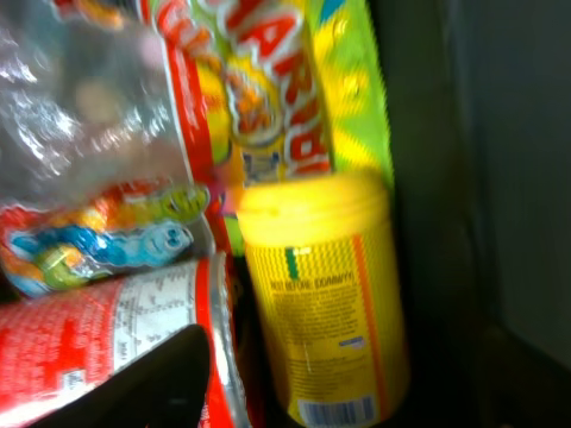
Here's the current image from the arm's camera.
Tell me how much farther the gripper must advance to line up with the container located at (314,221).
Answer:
Roughly 0.039 metres.
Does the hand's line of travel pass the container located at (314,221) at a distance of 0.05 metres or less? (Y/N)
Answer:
Y.
